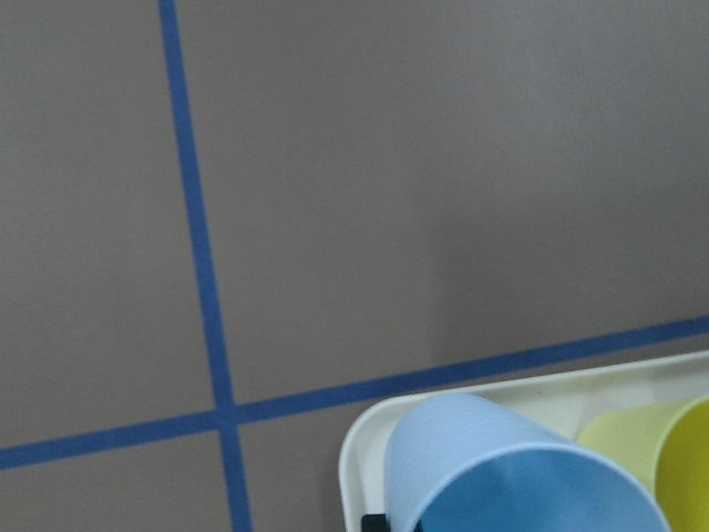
> what's the real distance the spot at pixel 325,154 to the spot at pixel 157,491
Give it in centimeters.
Best guess: 19.8 centimeters.
> How far off is the spot at pixel 552,70 from whoever took this picture, in centimeters?
Depth: 32.5 centimeters.
> From the camera's point of view, is the spot at pixel 157,491 or the spot at pixel 325,154 farther away?
That would be the spot at pixel 325,154.
